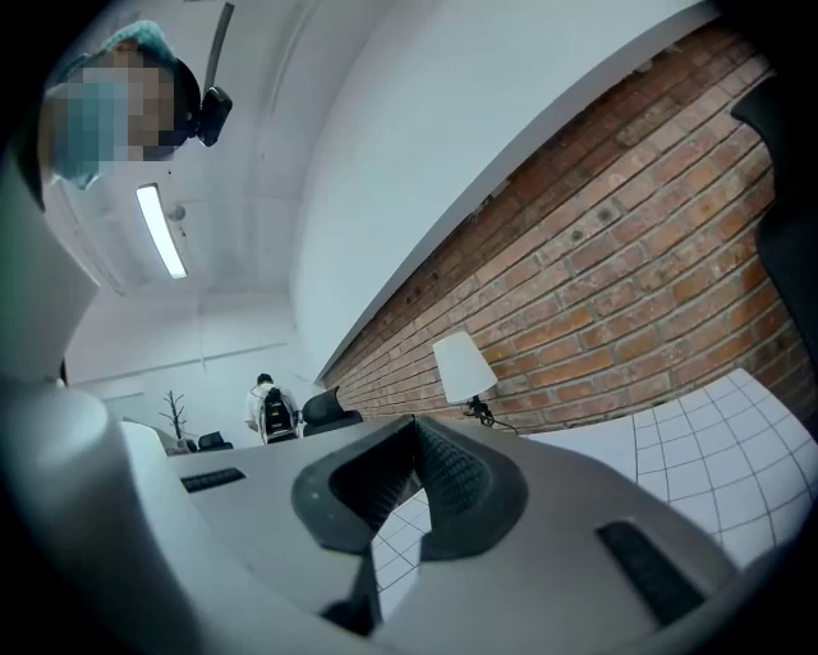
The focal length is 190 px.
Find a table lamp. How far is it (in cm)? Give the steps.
Location: (467, 374)
Edge pixels: (445, 393), (491, 370)
Apparent size = √((491 − 445)² + (393 − 370)²) = 51 px
Real size ≈ 14.2 cm
Distance = focal length × real size / apparent size = 190 × 14.2 / 51 = 52.9 cm
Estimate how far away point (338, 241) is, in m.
1.052
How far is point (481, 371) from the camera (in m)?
0.498
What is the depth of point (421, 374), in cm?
89.6
